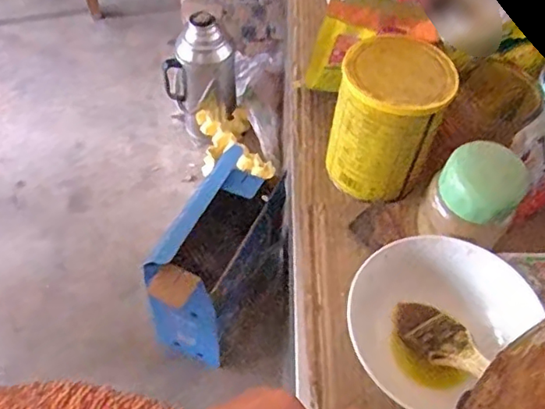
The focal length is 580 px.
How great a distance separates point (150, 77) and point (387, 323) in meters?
1.424

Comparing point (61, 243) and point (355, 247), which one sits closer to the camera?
point (355, 247)

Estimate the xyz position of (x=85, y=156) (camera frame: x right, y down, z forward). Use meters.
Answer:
(-0.491, -0.126, 1.526)

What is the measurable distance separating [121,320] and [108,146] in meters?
0.493

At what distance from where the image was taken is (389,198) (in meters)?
0.579

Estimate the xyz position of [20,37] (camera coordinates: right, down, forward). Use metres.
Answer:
(-0.769, -0.509, 1.776)

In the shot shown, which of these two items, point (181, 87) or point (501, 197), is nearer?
point (501, 197)

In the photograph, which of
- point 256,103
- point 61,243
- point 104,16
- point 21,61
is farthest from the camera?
point 104,16

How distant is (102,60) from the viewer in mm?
1786

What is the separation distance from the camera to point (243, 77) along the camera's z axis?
1.633 meters

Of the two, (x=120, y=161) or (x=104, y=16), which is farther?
(x=104, y=16)

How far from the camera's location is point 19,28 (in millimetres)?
1799

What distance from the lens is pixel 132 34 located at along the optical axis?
74.13 inches

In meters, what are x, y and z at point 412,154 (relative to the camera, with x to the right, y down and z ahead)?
(0.127, -0.046, 0.529)

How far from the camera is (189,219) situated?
3.430 feet

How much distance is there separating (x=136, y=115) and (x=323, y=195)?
1.162m

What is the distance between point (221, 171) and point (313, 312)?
627 mm

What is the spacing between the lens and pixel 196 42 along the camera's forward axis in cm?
141.6

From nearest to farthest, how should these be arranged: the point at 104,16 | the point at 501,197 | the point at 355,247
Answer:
1. the point at 501,197
2. the point at 355,247
3. the point at 104,16

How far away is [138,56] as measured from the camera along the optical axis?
1.806 meters

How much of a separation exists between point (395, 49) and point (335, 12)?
64mm

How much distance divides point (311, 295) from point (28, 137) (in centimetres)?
125.5

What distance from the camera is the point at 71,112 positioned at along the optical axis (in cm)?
162.8
